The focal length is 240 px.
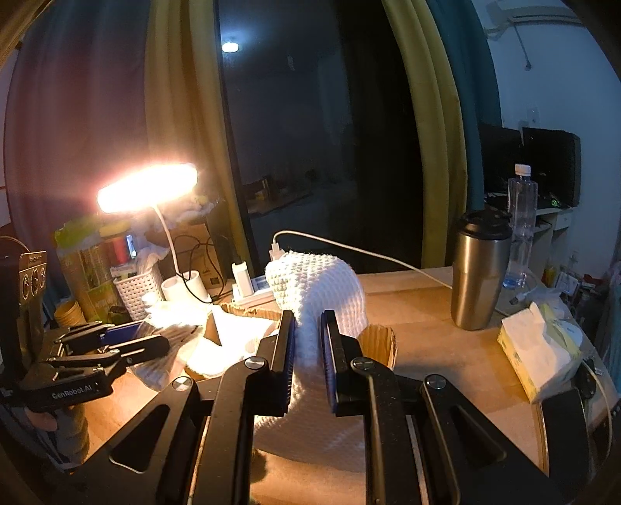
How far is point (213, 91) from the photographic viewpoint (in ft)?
1.501

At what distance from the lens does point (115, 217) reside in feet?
1.291

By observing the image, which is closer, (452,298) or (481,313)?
(481,313)

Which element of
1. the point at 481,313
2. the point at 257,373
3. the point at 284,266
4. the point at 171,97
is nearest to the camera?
the point at 257,373

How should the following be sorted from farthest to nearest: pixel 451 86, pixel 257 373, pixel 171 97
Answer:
pixel 451 86 > pixel 171 97 > pixel 257 373

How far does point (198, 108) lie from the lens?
1.620 feet

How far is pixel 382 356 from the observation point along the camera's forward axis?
0.875 feet

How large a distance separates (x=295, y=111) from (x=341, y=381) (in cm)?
87.0

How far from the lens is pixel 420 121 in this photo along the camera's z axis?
26.39 inches

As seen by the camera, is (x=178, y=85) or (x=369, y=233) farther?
(x=369, y=233)

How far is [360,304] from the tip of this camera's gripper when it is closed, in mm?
41

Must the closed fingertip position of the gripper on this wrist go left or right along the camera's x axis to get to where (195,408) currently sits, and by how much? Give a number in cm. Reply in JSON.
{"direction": "left", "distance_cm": 3.7}

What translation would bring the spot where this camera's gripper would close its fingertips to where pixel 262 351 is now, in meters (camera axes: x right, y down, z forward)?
(-0.019, 0.002, -0.041)

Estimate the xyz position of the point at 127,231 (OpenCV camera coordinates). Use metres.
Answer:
(-0.380, -0.048, 0.400)

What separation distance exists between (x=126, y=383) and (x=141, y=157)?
60.2cm

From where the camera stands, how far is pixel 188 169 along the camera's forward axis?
290mm

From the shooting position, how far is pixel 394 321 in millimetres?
357

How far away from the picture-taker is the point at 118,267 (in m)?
0.388

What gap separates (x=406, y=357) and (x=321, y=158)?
70.9 cm

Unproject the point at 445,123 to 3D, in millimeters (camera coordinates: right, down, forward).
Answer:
(498, -471, 662)

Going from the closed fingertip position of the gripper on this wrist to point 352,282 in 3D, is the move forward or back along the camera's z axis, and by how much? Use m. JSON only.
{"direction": "forward", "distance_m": 0.022}

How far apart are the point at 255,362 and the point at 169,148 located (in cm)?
62.3

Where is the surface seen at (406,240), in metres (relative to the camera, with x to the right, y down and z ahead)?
(0.398, -0.054, 0.901)

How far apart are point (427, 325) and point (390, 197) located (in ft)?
2.070

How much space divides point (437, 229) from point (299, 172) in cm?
55.1

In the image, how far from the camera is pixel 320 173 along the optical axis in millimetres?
811

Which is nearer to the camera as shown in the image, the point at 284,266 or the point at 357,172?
the point at 284,266
